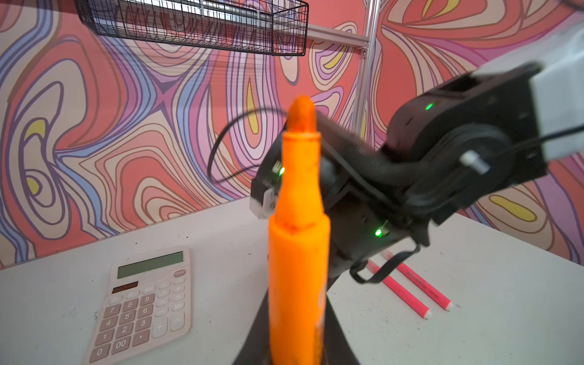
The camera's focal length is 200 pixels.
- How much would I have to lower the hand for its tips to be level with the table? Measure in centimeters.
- about 22.6 cm
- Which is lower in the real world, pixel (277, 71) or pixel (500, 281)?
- pixel (500, 281)
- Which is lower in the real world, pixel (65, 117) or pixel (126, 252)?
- pixel (126, 252)
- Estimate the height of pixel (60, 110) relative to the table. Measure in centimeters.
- about 25.4 cm
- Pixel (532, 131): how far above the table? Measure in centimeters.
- about 29.1 cm
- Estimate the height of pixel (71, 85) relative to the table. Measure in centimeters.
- about 29.6 cm
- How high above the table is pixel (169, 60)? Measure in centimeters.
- about 34.8 cm
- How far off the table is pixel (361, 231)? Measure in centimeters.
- about 21.3 cm
